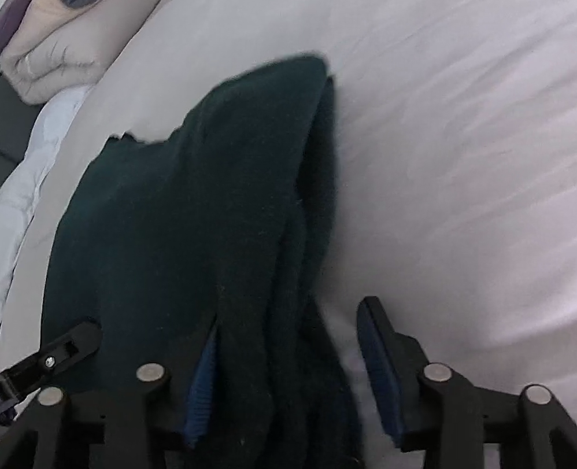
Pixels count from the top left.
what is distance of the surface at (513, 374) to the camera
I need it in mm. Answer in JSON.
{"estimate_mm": 87}
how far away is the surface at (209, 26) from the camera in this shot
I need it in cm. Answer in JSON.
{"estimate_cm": 43.8}
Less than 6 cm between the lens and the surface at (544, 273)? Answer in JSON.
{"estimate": false}
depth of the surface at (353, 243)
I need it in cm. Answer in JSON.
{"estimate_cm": 14.7}
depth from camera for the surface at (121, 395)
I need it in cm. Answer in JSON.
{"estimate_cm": 7.1}
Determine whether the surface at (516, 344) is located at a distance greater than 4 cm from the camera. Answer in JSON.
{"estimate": true}
